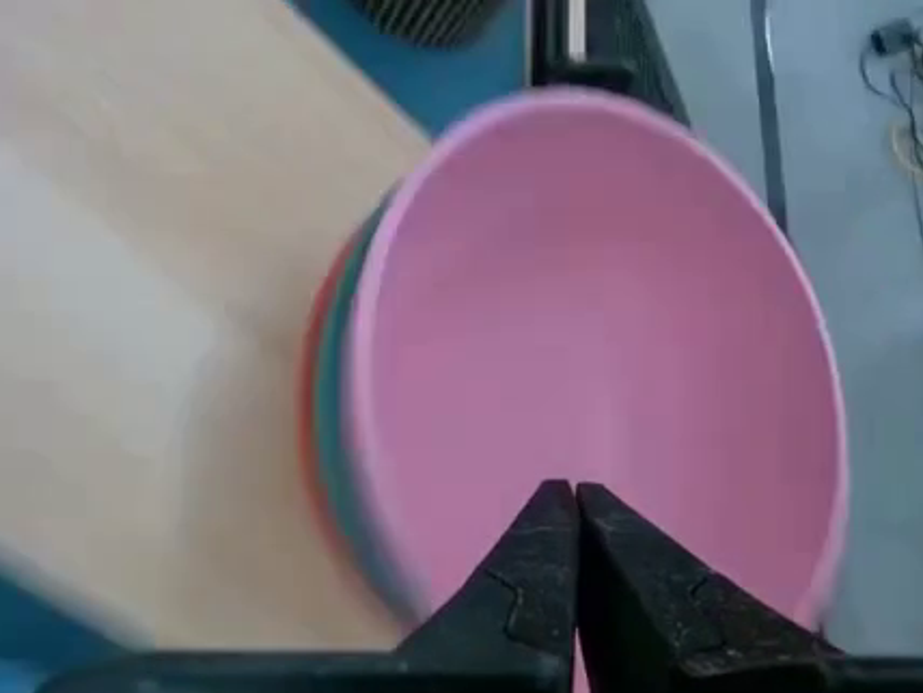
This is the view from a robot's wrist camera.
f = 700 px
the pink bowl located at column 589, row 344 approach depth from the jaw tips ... 10.7 centimetres
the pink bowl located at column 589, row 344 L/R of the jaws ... right
